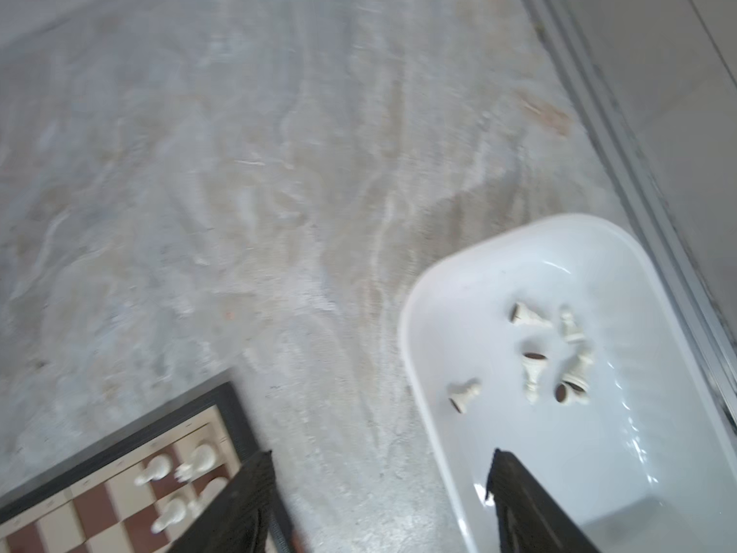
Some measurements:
Prompt: Please report the distance between the fingertips and the white pawn near <201, 461>. (in metres)
Response: 0.222 metres.

